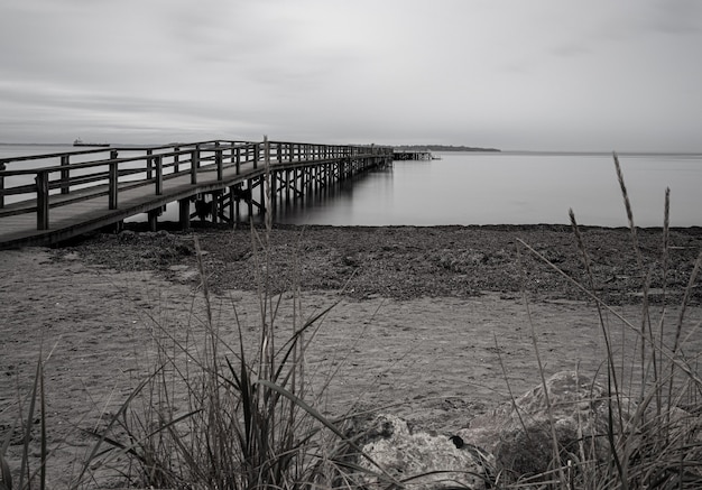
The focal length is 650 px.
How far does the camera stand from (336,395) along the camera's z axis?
414 cm

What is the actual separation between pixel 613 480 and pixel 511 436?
3.04 ft

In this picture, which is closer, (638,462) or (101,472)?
(638,462)

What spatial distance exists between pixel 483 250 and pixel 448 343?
5160mm

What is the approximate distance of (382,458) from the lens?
1.98 meters

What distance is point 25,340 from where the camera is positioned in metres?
5.30

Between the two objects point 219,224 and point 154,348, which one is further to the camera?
point 219,224

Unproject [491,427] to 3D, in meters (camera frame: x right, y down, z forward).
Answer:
(0.59, 0.77, 2.72)

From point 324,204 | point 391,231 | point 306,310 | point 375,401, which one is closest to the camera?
point 375,401

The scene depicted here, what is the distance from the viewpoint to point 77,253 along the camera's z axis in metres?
9.41

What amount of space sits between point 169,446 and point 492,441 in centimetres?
133

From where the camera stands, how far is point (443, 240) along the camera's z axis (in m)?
12.3

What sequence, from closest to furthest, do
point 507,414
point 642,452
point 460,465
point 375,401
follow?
point 642,452 < point 460,465 < point 507,414 < point 375,401

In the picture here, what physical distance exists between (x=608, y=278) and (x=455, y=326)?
11.1ft

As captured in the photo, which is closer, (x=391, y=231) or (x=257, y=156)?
(x=391, y=231)

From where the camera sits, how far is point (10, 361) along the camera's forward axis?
4.73 m

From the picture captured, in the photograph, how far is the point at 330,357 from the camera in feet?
16.4

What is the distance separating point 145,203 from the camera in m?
12.6

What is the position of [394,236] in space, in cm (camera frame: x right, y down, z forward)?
(88, -18, 1320)

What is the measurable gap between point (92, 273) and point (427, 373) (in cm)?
511

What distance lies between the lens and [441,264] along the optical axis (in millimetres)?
9164

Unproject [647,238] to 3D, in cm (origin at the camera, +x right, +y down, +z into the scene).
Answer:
(662, -15, 1440)

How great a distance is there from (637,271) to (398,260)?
3360 mm
